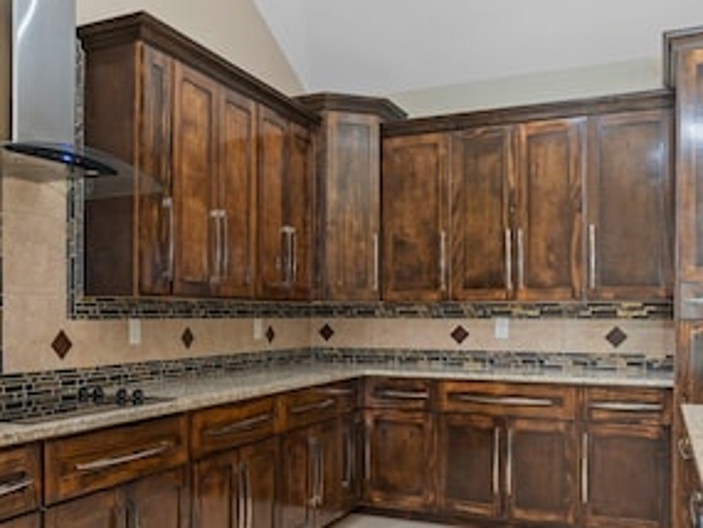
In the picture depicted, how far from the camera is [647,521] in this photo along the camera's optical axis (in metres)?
4.11

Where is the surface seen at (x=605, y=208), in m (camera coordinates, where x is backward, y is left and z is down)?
(-4.51, -1.42, -0.30)

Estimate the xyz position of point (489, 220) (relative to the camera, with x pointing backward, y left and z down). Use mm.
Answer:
(-4765, -820, -251)

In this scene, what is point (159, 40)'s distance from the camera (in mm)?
3280

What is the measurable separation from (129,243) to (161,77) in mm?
739

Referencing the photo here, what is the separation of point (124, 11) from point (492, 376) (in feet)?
9.17

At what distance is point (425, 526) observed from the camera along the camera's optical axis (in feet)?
14.7

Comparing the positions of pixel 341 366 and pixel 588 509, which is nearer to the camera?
pixel 588 509

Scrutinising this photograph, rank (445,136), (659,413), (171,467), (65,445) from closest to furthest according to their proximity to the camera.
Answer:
(65,445) < (171,467) < (659,413) < (445,136)

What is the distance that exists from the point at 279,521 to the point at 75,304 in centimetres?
145

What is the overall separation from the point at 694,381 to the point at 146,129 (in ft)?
9.34

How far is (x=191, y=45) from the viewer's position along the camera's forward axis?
346cm

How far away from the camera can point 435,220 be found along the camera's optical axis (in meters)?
4.89

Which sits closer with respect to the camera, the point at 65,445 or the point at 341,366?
the point at 65,445

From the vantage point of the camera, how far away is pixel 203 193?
11.8ft

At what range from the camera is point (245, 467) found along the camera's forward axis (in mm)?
3393

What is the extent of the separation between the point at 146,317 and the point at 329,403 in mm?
1158

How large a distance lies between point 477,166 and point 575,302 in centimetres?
101

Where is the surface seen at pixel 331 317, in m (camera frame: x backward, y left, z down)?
(-5.44, 0.15, 0.38)

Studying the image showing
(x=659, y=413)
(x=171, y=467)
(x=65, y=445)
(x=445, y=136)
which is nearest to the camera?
(x=65, y=445)

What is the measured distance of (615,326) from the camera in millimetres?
4815

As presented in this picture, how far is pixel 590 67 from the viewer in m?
4.97

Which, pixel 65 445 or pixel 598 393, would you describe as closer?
pixel 65 445
